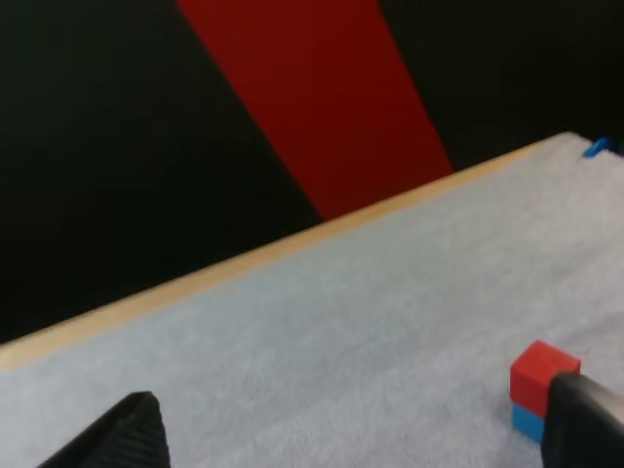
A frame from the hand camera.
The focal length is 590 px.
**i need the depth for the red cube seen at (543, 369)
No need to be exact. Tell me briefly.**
Looking through the camera, the red cube seen at (543, 369) is about 0.47 m away.

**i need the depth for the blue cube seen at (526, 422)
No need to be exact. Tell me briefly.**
Looking through the camera, the blue cube seen at (526, 422) is about 0.50 m away.

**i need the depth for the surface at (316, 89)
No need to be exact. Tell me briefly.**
Looking through the camera, the surface at (316, 89) is about 1.04 m away.

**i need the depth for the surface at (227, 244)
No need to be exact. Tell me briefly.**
Looking through the camera, the surface at (227, 244) is about 1.12 m away.

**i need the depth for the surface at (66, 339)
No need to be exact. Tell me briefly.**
Looking through the camera, the surface at (66, 339) is about 0.70 m away.

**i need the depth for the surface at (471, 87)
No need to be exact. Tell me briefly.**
Looking through the camera, the surface at (471, 87) is about 1.17 m away.

